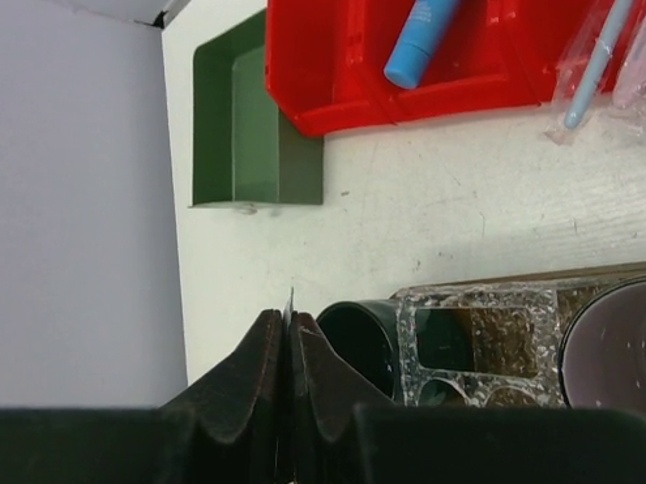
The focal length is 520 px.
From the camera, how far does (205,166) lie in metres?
0.65

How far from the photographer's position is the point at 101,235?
0.80 m

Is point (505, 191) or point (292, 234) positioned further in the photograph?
point (292, 234)

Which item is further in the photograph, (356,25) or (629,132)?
(356,25)

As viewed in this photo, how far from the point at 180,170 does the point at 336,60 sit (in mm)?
385

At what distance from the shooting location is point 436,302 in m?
0.30

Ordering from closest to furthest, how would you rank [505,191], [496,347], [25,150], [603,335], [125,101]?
[603,335] < [496,347] < [505,191] < [25,150] < [125,101]

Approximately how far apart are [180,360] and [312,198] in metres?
0.47

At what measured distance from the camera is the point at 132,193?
837mm

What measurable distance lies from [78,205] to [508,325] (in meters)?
0.67

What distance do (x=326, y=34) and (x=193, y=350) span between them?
0.50m

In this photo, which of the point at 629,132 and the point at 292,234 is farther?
the point at 292,234

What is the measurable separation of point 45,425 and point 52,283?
2.649 ft

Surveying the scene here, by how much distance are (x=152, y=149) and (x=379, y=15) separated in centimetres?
59.3

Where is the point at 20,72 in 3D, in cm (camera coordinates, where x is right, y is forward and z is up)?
(-45.5, 74.8, 25.5)

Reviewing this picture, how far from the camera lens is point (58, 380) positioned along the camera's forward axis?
72.6cm

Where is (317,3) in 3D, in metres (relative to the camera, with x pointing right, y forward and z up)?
(-0.005, 0.488, 0.225)

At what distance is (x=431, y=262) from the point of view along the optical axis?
1.423 ft

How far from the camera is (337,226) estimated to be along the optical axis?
52.3 cm

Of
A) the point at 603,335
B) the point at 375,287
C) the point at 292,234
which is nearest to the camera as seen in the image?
the point at 603,335

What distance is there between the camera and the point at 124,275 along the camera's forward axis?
2.661 ft

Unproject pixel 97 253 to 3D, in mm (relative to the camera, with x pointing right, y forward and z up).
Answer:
(-355, 788, -18)

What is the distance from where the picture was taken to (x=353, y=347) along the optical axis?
1.320 ft
